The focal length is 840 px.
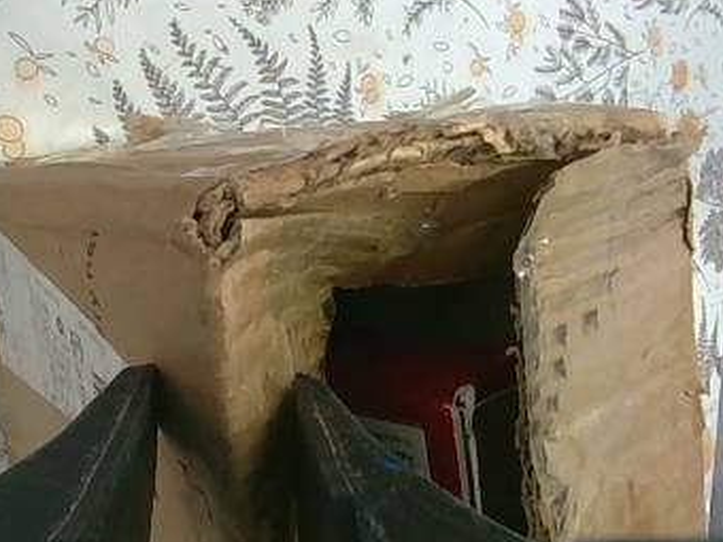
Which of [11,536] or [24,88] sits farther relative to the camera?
[24,88]

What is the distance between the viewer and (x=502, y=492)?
187 mm

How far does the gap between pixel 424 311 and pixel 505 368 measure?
0.027m

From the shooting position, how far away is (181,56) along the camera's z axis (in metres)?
0.343

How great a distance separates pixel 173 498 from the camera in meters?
0.147

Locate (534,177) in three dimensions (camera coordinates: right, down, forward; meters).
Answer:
(0.030, -0.016, 0.154)

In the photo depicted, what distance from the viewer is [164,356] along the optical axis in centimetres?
13.2

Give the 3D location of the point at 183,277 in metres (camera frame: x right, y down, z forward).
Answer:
(-0.026, 0.001, 0.119)

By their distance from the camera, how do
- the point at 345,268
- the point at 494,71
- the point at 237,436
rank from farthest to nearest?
the point at 494,71 → the point at 345,268 → the point at 237,436

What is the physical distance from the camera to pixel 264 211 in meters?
0.119

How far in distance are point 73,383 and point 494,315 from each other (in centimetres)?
9.5

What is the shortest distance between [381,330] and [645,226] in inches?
2.64

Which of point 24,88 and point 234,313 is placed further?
point 24,88

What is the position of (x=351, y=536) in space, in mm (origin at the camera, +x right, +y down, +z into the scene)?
(-1, 26, 82)

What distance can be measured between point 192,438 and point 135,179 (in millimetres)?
44

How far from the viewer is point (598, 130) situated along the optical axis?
0.157m

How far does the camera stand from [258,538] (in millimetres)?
129

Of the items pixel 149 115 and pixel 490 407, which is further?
pixel 149 115

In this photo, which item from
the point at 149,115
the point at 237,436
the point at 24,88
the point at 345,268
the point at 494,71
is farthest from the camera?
the point at 494,71

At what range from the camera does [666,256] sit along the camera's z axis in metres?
0.174

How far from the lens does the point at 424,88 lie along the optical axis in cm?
43.9

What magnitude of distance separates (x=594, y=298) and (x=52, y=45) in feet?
0.768

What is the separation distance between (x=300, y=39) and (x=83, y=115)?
4.50 inches
